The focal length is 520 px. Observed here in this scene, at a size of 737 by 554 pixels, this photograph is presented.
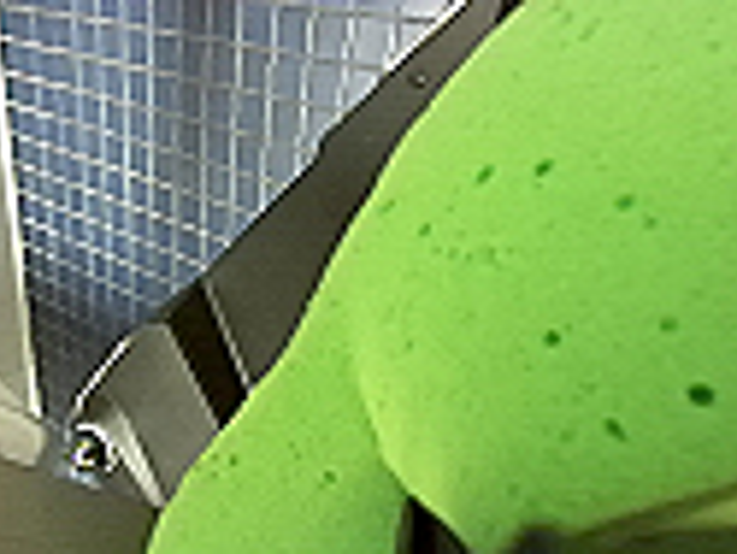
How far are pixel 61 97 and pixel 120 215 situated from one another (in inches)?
8.23

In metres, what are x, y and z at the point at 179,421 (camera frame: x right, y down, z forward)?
(-0.159, 0.122, 0.435)

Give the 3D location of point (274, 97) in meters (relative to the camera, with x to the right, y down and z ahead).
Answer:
(-0.115, -0.219, 0.631)

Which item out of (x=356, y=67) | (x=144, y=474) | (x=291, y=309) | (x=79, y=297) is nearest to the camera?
(x=291, y=309)

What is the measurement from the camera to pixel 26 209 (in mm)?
966

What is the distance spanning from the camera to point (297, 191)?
375mm

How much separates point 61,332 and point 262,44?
742 millimetres

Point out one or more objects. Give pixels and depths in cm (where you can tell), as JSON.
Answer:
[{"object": "small-tiled floor", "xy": [162, 150], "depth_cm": 74.8}, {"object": "bright green sponge", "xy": [604, 268]}]

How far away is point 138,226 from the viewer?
0.819 m

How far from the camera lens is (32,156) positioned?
0.910 meters

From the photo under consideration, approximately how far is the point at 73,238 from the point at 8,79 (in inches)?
11.30

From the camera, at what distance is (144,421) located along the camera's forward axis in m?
0.465

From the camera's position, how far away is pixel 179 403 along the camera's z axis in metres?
0.431

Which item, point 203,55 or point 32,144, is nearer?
point 203,55

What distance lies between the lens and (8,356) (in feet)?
3.528

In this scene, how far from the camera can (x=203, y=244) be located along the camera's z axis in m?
0.760

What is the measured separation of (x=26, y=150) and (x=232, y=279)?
0.731 m

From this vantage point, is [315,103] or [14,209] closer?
[315,103]
